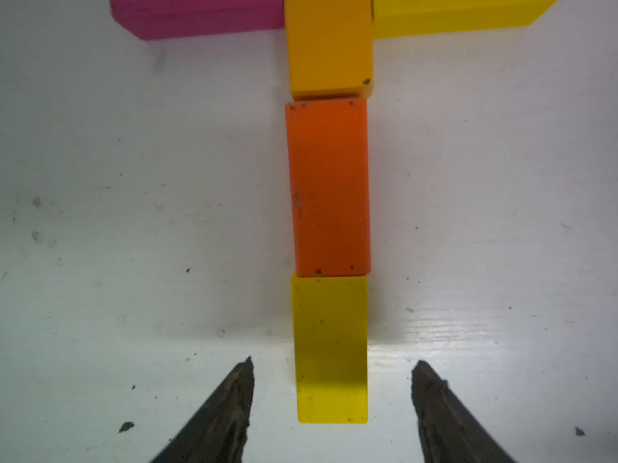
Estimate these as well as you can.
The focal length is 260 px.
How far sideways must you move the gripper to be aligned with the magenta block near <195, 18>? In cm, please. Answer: Close to 4.9 cm left.
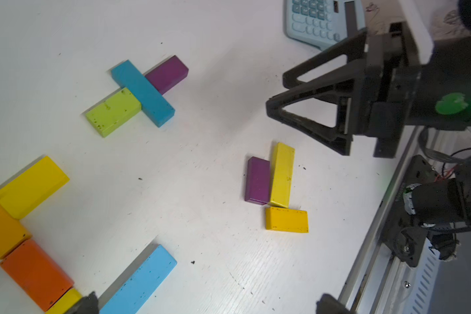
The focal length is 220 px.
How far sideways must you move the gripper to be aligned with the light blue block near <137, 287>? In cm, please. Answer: Close to 7.2 cm left.
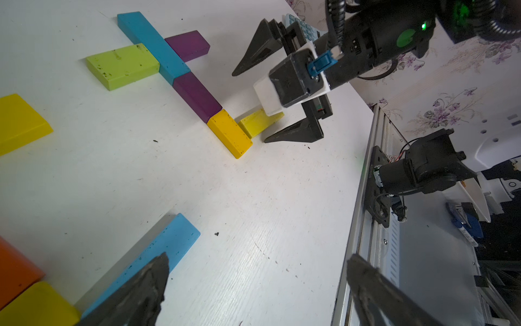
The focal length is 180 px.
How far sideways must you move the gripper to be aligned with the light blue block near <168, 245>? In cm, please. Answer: Close to 7.8 cm left.
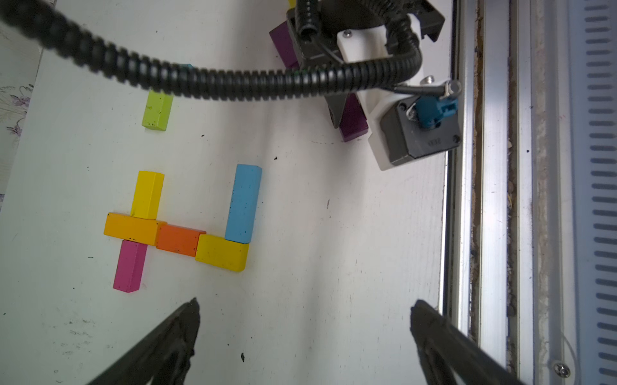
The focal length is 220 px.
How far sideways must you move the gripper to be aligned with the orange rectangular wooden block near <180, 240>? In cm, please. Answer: Close to 15.6 cm left.
